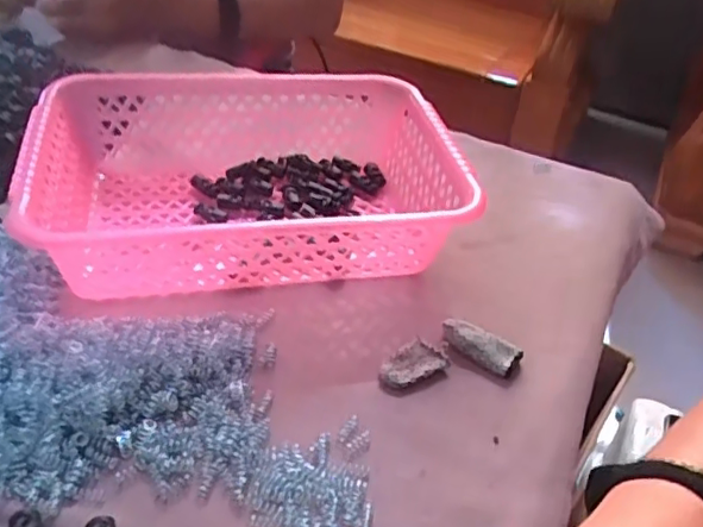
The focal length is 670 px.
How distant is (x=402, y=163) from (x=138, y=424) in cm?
32.3

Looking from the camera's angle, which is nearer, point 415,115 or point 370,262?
point 370,262

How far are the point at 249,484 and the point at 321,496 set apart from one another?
3.9 centimetres

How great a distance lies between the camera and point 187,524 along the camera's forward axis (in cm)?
34.2

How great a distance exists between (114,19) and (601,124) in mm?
1794

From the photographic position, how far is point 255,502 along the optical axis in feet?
1.15

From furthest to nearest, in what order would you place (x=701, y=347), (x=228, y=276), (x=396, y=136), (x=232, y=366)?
(x=701, y=347)
(x=396, y=136)
(x=228, y=276)
(x=232, y=366)

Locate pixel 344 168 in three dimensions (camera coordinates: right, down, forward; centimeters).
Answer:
(-0.7, -8.8, 61.3)

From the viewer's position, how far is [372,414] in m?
0.40

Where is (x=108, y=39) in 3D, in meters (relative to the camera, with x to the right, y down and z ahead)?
(-0.291, -0.269, 0.798)

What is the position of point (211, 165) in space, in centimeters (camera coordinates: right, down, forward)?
(-12.6, -8.8, 59.9)

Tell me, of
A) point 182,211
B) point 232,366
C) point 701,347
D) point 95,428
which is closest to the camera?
point 95,428

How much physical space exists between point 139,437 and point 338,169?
0.31 m

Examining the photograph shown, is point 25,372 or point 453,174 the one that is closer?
point 25,372

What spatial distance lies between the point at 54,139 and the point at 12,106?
120 mm

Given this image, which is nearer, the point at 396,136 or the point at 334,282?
the point at 334,282

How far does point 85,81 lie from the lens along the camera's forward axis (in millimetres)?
542

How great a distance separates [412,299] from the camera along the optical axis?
1.588 feet

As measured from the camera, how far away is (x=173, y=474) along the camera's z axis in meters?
0.36

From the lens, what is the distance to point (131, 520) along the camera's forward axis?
1.113ft

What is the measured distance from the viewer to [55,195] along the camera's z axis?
1.510 ft

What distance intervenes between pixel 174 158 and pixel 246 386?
26.6 centimetres

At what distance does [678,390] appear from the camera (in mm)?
1659
